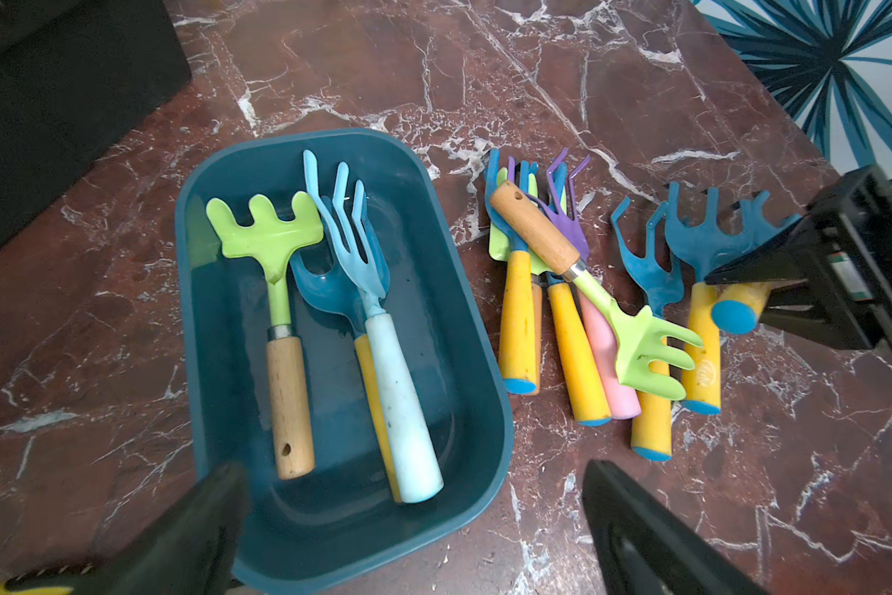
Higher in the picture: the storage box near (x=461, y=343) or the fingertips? The storage box near (x=461, y=343).
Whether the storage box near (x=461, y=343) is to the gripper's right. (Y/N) Y.
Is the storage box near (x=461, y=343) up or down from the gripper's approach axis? Down.
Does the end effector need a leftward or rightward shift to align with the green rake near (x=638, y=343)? Right.
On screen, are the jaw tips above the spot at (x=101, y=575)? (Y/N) Y.
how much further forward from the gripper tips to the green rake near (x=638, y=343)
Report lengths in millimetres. 160 millimetres.
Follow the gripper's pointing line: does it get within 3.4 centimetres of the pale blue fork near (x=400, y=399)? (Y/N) N.
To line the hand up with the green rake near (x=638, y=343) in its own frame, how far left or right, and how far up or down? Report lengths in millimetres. Right 172 millimetres / down 80 millimetres.
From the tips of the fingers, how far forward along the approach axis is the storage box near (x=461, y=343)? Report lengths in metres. 0.136 metres.
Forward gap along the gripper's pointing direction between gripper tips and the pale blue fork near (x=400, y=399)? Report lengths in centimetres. 9.4 centimetres.
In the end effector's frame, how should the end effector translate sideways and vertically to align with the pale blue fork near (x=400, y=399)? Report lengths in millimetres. Left 8 millimetres / down 68 millimetres.
